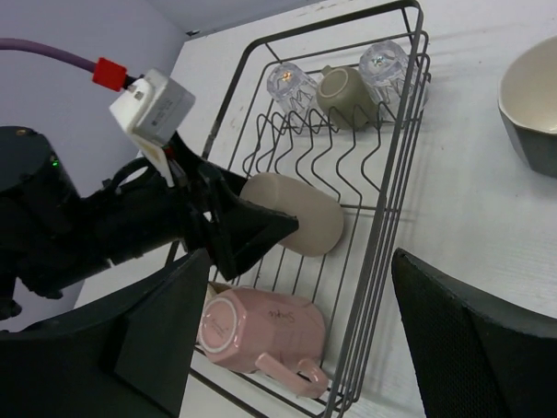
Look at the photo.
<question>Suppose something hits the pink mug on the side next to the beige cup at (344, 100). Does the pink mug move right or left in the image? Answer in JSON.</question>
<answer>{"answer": "left"}</answer>
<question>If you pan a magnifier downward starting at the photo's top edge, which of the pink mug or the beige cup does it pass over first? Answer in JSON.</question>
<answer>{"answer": "the beige cup"}</answer>
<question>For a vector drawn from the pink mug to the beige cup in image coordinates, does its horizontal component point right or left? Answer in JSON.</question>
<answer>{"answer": "right"}</answer>
